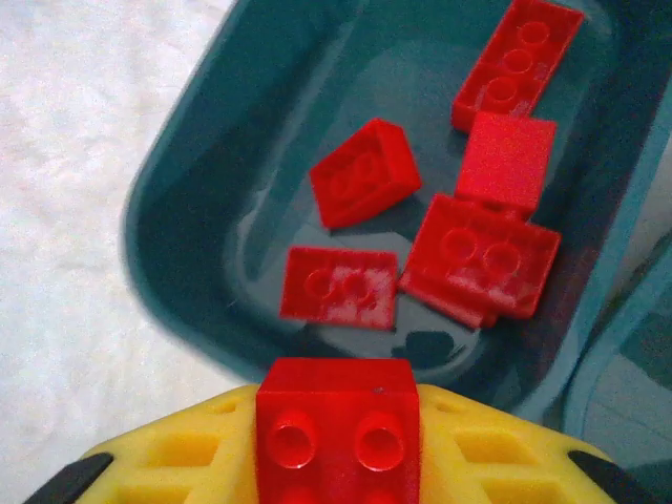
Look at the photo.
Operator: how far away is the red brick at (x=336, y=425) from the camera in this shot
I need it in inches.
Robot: Close to 2.9 in.
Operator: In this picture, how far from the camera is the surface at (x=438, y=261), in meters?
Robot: The camera is 0.156 m from the surface at (x=438, y=261).
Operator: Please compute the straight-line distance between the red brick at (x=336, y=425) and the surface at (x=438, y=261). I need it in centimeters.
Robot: 9.6 cm
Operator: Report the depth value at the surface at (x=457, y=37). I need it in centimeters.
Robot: It's about 21.8 cm away.
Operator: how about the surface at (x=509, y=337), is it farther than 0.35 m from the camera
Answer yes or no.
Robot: No
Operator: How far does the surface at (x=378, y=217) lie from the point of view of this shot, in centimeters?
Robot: 20.3 cm or so.
